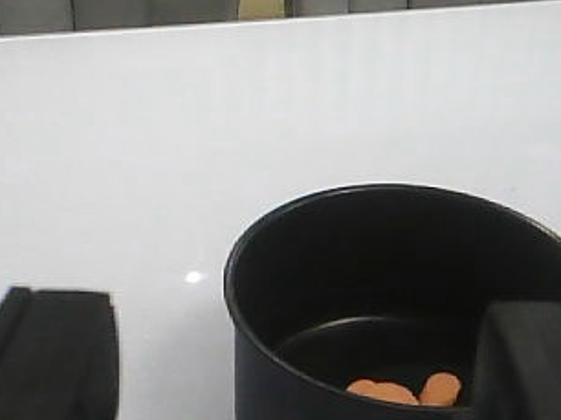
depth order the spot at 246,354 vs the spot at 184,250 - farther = spot at 184,250
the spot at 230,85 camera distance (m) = 0.803
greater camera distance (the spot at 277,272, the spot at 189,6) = spot at 189,6
